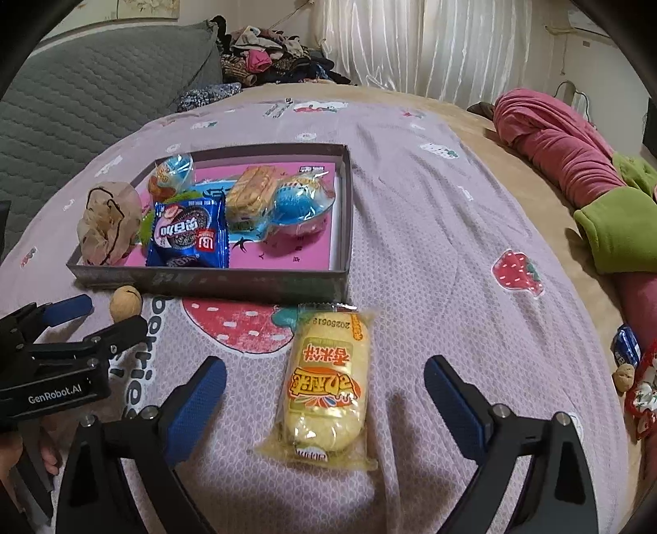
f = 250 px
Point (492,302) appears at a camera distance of 6.8 inches.
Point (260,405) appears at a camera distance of 5.1 inches.
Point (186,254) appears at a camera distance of 7.0 inches.
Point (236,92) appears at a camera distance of 38.9 inches.
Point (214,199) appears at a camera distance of 7.6 inches.
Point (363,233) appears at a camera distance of 8.9 inches.
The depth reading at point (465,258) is 8.2 inches.
